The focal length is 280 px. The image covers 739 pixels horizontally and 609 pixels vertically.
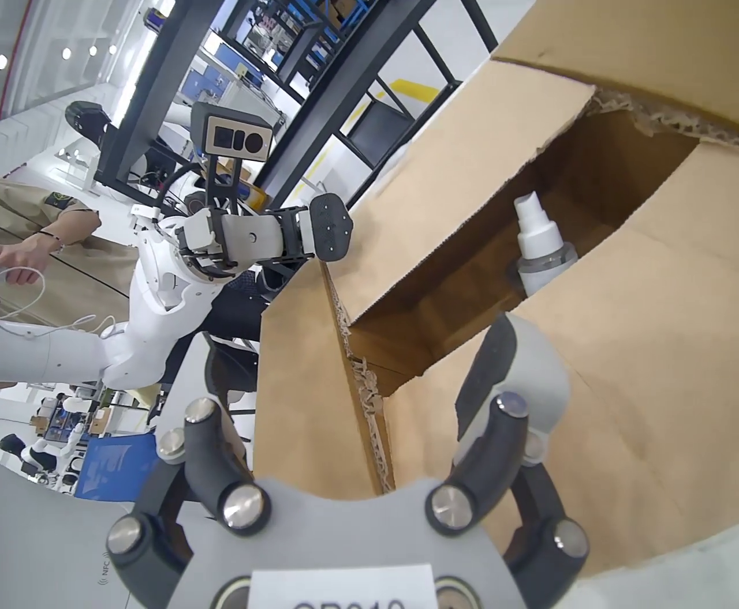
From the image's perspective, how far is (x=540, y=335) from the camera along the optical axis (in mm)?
84

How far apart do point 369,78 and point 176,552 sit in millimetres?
771

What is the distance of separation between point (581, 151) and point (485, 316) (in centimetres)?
17.5

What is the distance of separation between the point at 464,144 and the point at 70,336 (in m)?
0.591

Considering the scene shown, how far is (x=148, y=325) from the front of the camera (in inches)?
15.02

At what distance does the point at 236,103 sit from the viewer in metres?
3.014

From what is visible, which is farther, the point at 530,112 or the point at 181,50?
the point at 181,50

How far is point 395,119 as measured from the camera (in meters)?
1.616

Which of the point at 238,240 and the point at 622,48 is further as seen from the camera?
the point at 238,240

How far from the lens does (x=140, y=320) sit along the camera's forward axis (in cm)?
38.6

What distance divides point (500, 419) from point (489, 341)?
1.20 inches

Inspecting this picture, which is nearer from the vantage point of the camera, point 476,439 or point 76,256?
point 476,439

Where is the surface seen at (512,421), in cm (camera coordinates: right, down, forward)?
(3.7, 2.9, 6.8)

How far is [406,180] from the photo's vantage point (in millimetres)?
244

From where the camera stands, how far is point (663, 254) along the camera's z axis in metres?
0.102

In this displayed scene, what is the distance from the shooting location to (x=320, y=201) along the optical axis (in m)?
0.249

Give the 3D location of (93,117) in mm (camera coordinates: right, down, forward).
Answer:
(-1192, -847, 1125)
